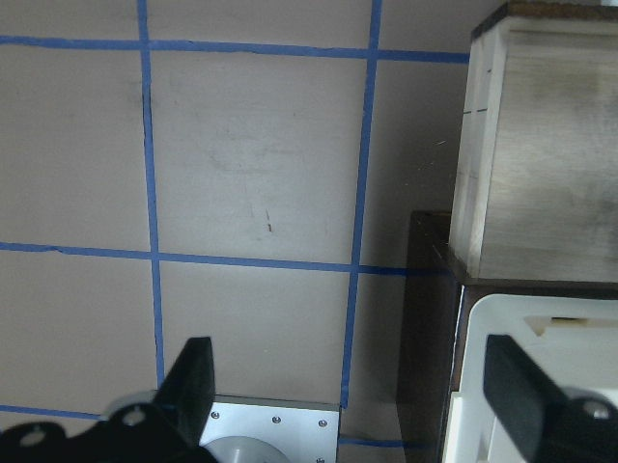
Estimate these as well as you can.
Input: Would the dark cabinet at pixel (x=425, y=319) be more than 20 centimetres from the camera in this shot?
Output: Yes.
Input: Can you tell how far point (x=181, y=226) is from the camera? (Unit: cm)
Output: It's about 52.5 centimetres away.
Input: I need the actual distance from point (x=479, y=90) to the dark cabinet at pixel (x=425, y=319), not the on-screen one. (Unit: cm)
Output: Estimated: 20.2 centimetres.
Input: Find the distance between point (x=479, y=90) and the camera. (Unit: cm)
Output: About 33.3 centimetres from the camera.
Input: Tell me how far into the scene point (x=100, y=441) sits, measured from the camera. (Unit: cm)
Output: Somewhere near 9.4 centimetres.
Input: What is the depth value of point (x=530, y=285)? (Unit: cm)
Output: Approximately 30.2 centimetres.
